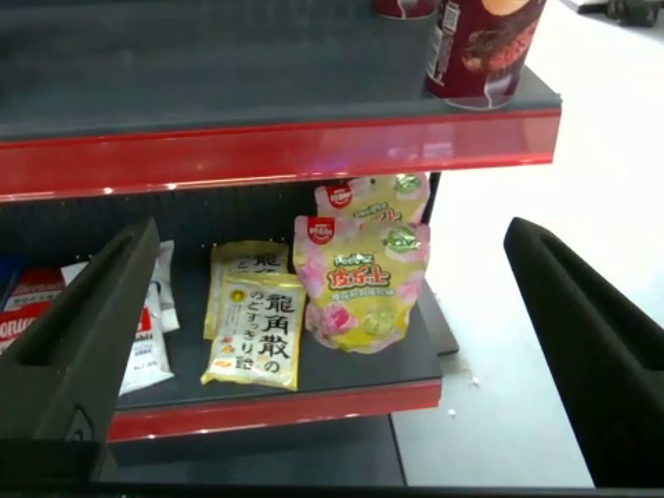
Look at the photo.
**Would pixel (282, 104) be more than 44 cm from the camera in this shot? True or false?**
False.

**What depth would a depth sensor at the camera report for pixel (310, 411)?**
66.0 cm.

**Does pixel (139, 96) lie farther from the camera than pixel (599, 367)? True or false?**
True.

**What's the z-distance of pixel (320, 299) from the camera?**
63.8 cm.

**What's the depth of pixel (483, 109) in this frame?**
33.8 cm.

**What's the as-the-crow-flies distance from pixel (310, 411) to pixel (282, 104)?**
47.5 cm.

**Tell me if pixel (223, 353) is beyond 200 cm from the camera. True or false?**
False.

